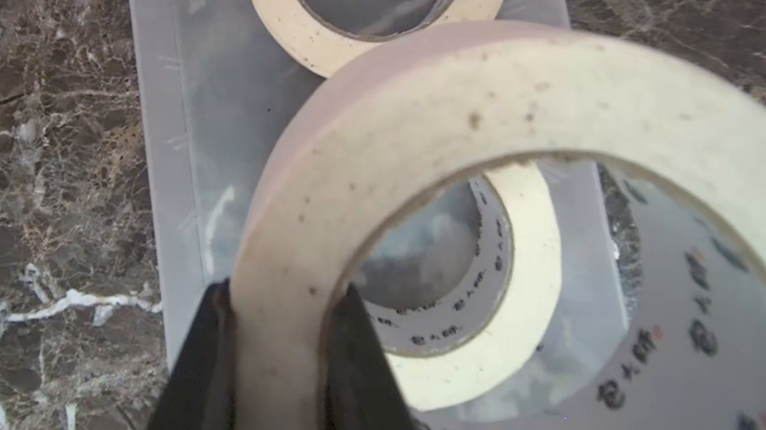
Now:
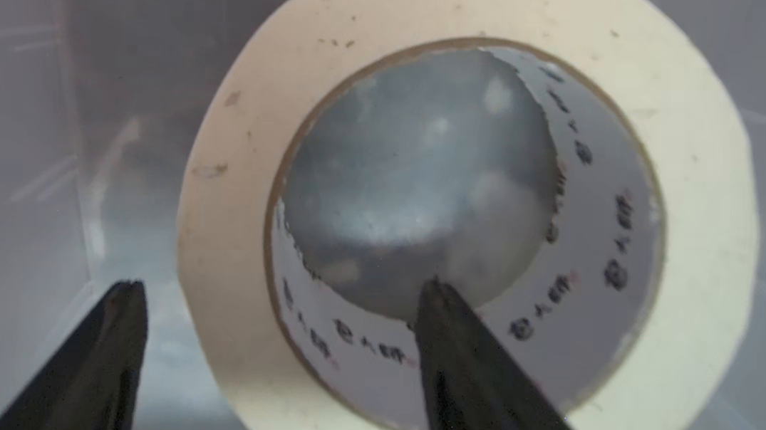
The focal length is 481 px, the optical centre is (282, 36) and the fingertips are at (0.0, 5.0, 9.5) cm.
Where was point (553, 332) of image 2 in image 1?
[472, 303]
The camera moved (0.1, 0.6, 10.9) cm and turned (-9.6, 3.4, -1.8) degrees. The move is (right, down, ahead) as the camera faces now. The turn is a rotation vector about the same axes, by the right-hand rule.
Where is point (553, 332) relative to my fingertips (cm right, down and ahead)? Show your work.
Match in image 1: (472, 303)
Lens distortion: small
Without the rotation = (472, 303) rotated by (9.6, -3.4, 1.8) degrees = (421, 206)
Shift in x = 421 - 553 = -132 px
Pixels from centre = 421 - 282 = 139 px
Depth = (focal length * move right - pixels from centre * move ahead) / shift = (481 * 0.1 - 139 * 10.9) / (-132) = (48.1 - 1515.1) / (-132) = -1467 / (-132) = 11.1 cm
Right of the camera ≈ 6.3 cm
Down from the camera ≈ 6.4 cm
From the fingertips = (right, down, depth) - fingertips = (6.3, 6.4, 11.1) - (0.0, 5.0, 9.5) = (6.3, 1.4, 1.6) cm
Between the fingers? no
